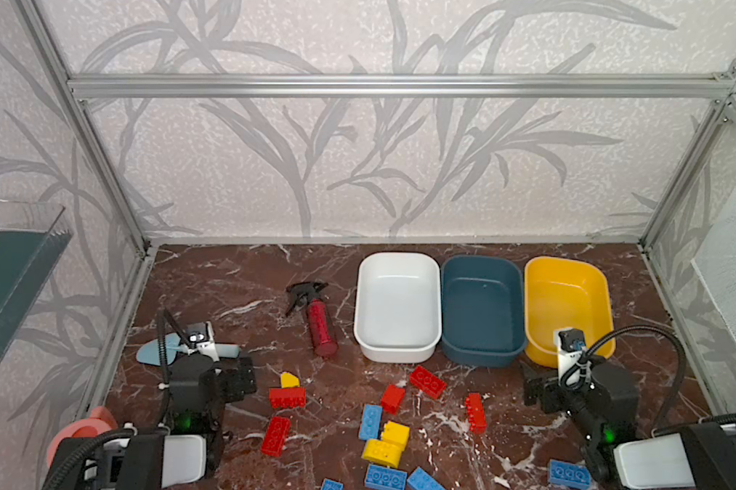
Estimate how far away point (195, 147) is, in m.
1.080
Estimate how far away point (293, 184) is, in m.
1.159
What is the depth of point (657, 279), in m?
1.221
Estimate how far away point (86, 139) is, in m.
1.017
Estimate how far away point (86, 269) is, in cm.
106.6
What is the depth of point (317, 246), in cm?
122.8
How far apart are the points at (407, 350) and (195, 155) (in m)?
0.588
